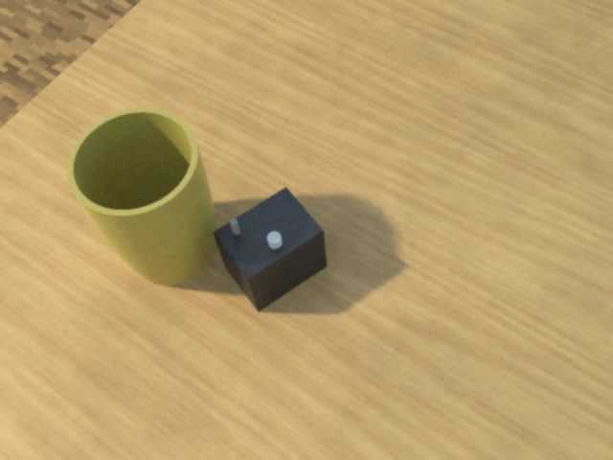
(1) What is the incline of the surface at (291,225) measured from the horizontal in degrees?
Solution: 0°.
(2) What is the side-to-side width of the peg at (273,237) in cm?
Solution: 1.0 centimetres.
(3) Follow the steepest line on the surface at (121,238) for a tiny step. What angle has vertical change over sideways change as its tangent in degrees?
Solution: 89°.
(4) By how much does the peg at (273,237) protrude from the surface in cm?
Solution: 0.8 centimetres.
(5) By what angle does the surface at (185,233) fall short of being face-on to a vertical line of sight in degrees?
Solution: 88°.
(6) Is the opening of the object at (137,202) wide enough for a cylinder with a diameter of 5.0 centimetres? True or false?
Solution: True.
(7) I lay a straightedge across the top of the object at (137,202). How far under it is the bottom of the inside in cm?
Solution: 11.5 centimetres.
